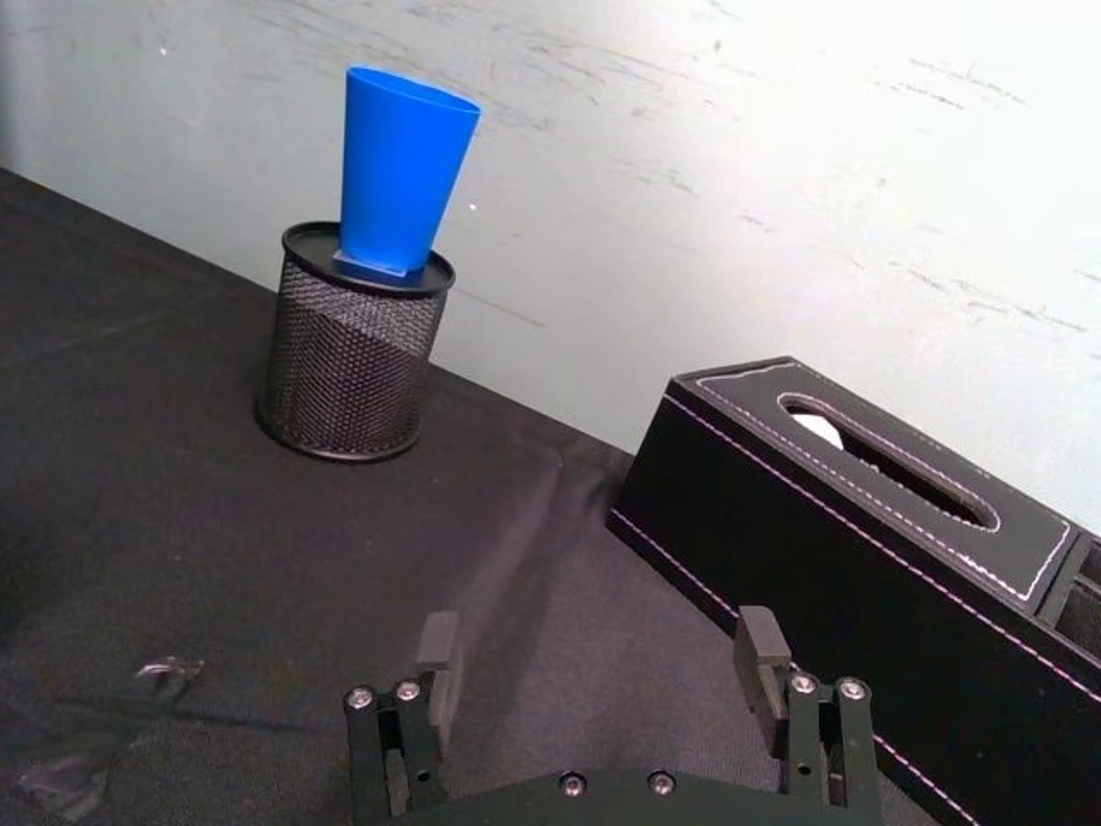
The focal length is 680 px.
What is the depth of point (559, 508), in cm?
36.9
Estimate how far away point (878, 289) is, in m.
0.587
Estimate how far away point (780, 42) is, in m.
0.545
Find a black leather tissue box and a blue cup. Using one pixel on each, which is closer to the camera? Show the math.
Black leather tissue box: at (916, 575), depth ≈ 25.9 cm
Blue cup: at (406, 128), depth ≈ 29.2 cm
Compare the depths: 25.9 < 29.2
Closer to the camera: black leather tissue box
